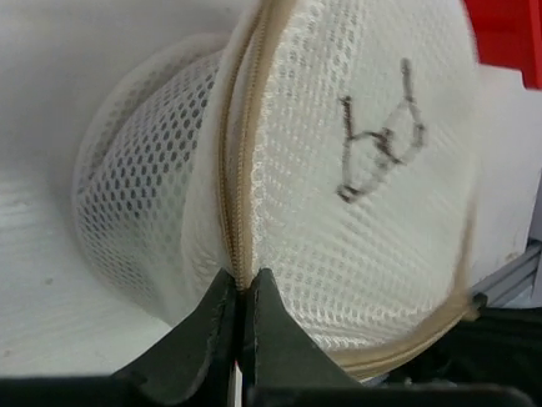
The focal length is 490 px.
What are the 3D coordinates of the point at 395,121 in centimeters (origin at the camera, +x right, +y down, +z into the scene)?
(4.6, -3.0, 17.7)

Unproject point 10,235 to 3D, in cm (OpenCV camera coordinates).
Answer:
(-11.2, 1.4, 21.0)

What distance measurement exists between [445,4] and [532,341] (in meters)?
0.146

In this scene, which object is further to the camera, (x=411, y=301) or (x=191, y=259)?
(x=411, y=301)

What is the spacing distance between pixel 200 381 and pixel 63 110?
17.6 cm

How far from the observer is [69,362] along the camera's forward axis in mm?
246

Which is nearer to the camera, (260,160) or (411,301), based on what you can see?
(260,160)

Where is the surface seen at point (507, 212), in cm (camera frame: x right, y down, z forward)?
(30.8, 1.2, 62.5)

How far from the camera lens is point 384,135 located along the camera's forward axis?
0.569 ft

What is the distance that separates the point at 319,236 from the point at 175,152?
0.056 metres

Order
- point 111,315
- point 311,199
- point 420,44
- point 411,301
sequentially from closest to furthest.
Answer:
point 311,199 < point 420,44 < point 411,301 < point 111,315

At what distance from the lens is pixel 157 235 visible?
0.175 m

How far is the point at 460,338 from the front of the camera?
0.717ft

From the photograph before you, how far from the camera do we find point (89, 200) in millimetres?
206

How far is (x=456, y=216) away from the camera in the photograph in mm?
218

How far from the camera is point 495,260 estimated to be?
2.091 feet

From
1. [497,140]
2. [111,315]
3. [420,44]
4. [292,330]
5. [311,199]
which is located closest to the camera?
[292,330]

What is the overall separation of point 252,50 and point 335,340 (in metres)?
0.099

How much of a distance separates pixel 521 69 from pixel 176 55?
0.932 feet

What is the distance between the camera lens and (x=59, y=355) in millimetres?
241

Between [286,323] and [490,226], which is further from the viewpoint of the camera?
[490,226]

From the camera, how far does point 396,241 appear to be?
0.618 feet

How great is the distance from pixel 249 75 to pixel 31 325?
169 mm
